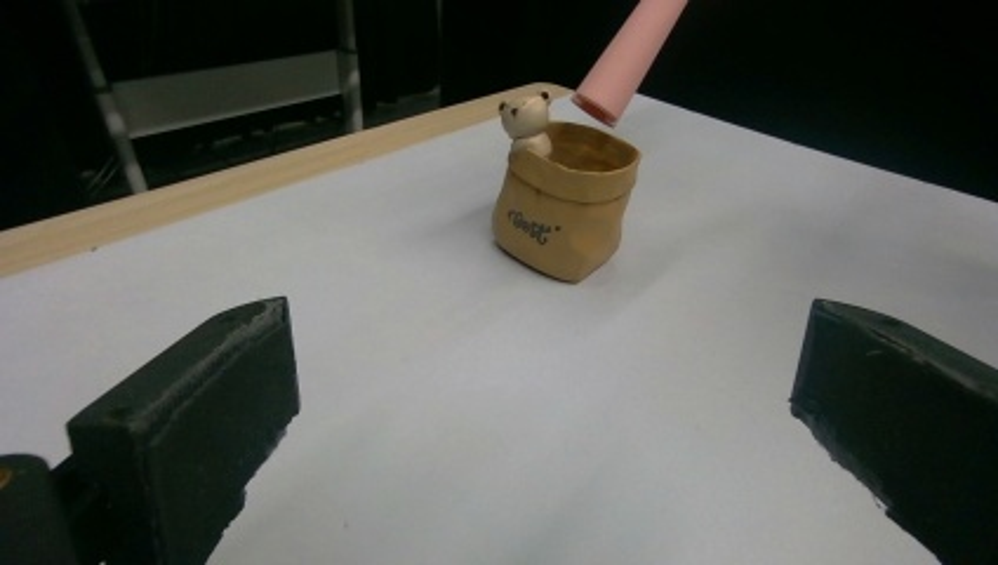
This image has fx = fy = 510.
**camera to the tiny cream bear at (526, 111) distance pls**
288 millimeters.

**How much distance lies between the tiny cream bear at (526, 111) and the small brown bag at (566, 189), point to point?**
49 millimeters.

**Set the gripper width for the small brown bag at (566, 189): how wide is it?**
73 millimeters.

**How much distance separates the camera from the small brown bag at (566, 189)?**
288 millimeters.

